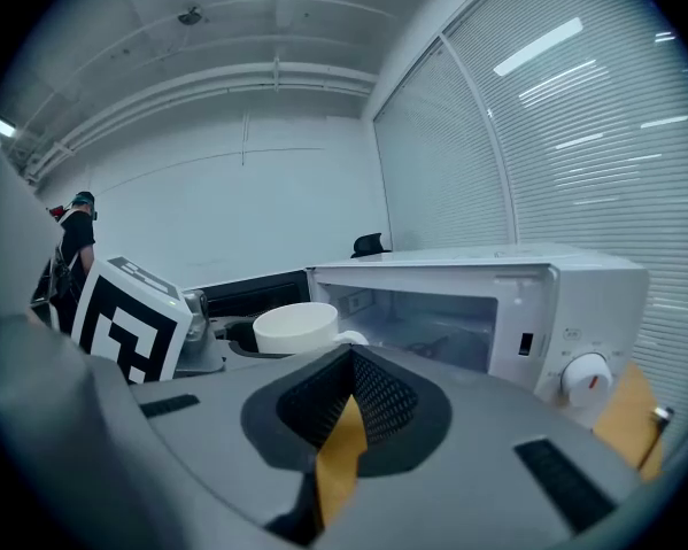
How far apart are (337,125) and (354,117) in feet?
0.962

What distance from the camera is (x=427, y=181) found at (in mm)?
1082

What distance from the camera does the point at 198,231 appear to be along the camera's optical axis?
4.719 feet

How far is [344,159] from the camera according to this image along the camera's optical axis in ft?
5.737

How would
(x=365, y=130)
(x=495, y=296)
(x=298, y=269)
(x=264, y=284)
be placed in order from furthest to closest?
(x=365, y=130) > (x=298, y=269) > (x=264, y=284) > (x=495, y=296)

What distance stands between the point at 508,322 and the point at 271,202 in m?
1.902

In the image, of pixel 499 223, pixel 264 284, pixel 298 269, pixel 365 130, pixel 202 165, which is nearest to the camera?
pixel 264 284

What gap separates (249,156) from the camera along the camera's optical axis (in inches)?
59.05

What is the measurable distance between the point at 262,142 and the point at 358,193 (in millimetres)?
1229

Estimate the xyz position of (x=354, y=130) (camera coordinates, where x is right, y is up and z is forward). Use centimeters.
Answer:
(11.2, 178.4, 174.4)

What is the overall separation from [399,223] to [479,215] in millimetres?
809

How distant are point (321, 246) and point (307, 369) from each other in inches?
68.62

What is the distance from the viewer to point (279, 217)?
5.408 ft

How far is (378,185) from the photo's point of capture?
1673mm

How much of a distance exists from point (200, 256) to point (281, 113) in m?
1.854

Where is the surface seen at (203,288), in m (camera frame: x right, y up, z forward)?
(-0.217, -0.024, 0.230)

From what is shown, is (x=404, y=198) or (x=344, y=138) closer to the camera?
(x=404, y=198)

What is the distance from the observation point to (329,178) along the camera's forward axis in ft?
5.685

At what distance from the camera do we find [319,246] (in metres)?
1.771

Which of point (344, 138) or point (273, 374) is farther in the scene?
point (344, 138)

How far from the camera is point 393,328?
18.59 inches

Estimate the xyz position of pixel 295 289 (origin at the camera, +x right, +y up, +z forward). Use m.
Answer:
(-0.092, -0.029, 0.327)
